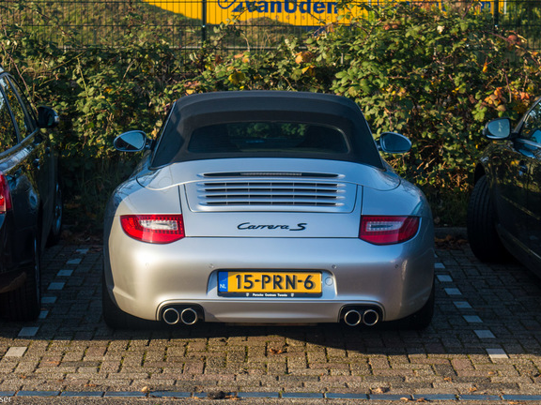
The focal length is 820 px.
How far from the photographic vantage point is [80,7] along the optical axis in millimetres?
11834

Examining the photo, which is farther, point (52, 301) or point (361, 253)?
point (52, 301)

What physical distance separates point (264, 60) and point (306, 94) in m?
3.74

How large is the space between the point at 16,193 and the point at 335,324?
2.16 m

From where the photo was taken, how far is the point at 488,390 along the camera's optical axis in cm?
427

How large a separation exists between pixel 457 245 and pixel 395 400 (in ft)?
13.1

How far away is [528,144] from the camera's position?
240 inches

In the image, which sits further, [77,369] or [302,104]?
[302,104]

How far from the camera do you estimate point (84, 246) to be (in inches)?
303

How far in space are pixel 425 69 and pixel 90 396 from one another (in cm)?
618

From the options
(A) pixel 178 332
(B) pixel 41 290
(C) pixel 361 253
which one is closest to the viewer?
(C) pixel 361 253

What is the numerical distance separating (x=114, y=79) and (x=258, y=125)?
3.91 metres

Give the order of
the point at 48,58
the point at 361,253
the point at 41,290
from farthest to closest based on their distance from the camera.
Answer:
the point at 48,58, the point at 41,290, the point at 361,253

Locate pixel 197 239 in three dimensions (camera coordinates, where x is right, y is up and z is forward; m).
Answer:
(-0.39, -0.20, 4.35)

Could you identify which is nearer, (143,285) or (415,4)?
(143,285)

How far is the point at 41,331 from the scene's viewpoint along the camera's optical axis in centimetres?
523

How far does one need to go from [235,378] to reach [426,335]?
1417mm

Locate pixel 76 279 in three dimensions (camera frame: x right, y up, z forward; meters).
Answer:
(-1.56, -0.62, 6.53)

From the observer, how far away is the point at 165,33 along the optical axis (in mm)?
9895

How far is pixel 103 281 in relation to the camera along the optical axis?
16.1ft

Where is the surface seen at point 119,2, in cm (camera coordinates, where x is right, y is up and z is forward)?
(-211, 281, 1140)

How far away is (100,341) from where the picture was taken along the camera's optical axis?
5.02 metres

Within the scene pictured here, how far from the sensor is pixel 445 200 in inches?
355
